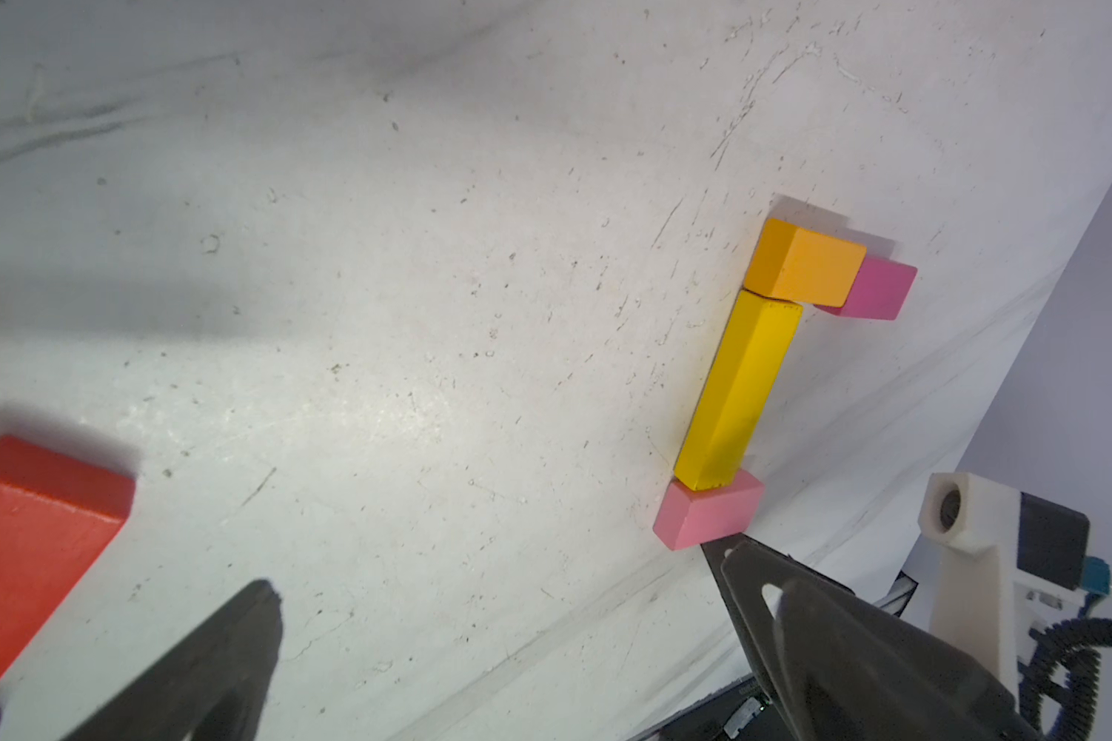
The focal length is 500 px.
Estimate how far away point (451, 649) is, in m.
0.214
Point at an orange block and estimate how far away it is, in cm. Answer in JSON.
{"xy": [39, 510], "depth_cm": 10.7}
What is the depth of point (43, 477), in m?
0.109
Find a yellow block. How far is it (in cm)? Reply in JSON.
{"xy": [760, 328], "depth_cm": 21.4}
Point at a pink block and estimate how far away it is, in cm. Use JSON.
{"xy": [701, 516], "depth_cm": 24.7}
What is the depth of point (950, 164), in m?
0.274
